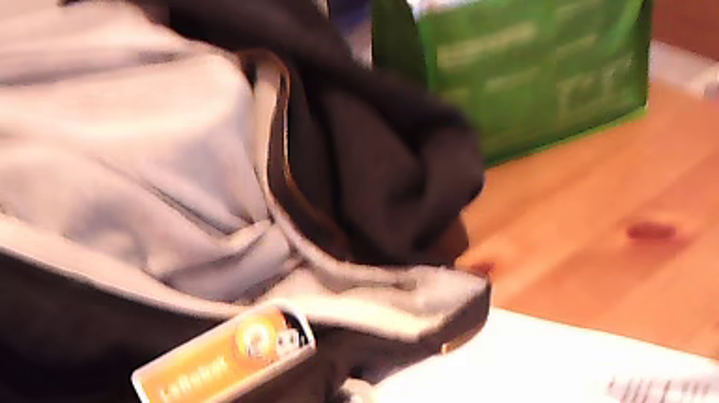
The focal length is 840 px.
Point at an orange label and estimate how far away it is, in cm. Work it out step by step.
Position in the image: (223, 368)
Edge pixels: (207, 331), (242, 393)
Apparent span = sqrt((242 - 207)**2 + (393 - 331)**2) = 71 px
Physical span ~ 3.9 cm
Depth = focal length * physical span / apparent span = 840 * 3.9 / 71 = 46.1 cm
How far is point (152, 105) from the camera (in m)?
0.470
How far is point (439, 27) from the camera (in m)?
0.522
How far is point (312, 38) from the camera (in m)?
0.506
